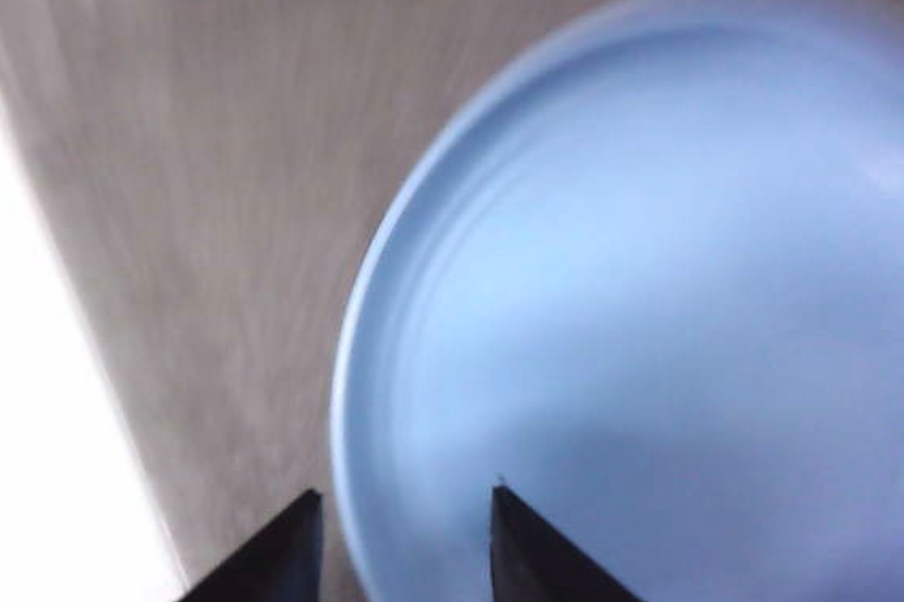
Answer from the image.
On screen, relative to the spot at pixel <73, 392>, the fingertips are lower.
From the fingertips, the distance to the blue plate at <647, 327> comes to 101 mm.
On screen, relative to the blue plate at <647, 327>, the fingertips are lower.
